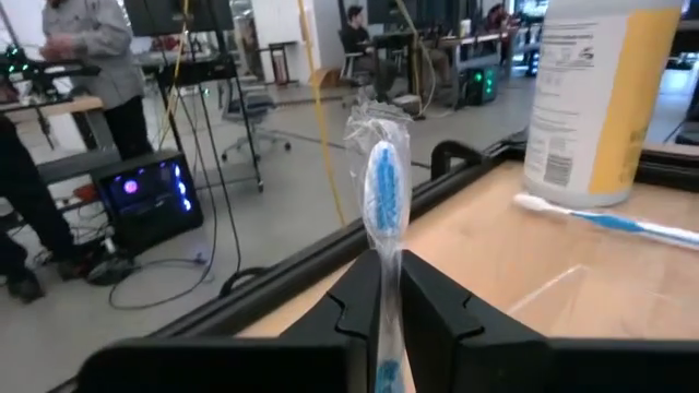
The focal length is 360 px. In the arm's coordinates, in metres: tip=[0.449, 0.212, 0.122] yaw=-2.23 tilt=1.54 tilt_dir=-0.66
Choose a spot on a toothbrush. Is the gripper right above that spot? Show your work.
Toothbrush: at (675, 236)
Spot straight below the gripper: (385, 261)
Offset right in the picture ≈ 0.257 m
Offset up in the picture ≈ 0.171 m
Picture right, in the arm's axes = (cos(yaw), sin(yaw)) = (cos(-2.23), sin(-2.23)) = (-0.612, -0.790)
Picture up, in the arm's axes = (-sin(yaw), cos(yaw)) = (0.790, -0.612)
Move = offset right · picture right + offset up · picture up = 0.257 · (-0.612, -0.790) + 0.171 · (0.790, -0.612) = (-0.022, -0.308) m
New position = tip + move = (0.449, 0.212) + (-0.022, -0.308) = (0.427, -0.096) m
Distance to move = √((-0.022)² + (-0.308)²) = 0.309 m
Lined up (within 0.02 m)? 0.309 ≥ 0.02, so no
